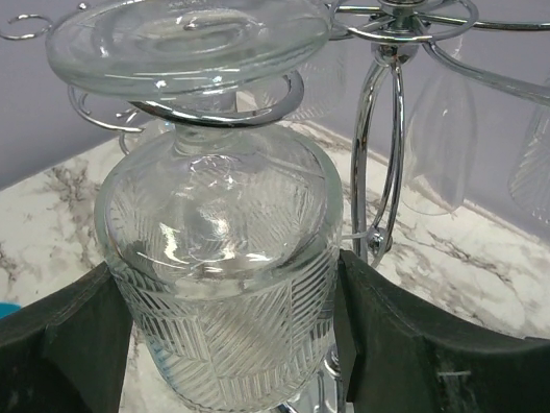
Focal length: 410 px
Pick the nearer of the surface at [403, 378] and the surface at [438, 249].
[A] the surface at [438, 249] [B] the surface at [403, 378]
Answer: [B]
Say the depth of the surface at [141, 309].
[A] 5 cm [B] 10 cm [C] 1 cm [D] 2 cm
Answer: [B]
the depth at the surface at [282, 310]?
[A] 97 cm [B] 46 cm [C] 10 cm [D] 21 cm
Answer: [C]
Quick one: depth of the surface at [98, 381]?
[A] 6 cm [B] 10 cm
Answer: [B]
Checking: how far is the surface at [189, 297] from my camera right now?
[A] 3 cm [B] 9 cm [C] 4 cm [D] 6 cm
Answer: [B]
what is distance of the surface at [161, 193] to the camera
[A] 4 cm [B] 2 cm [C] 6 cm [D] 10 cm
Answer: [D]
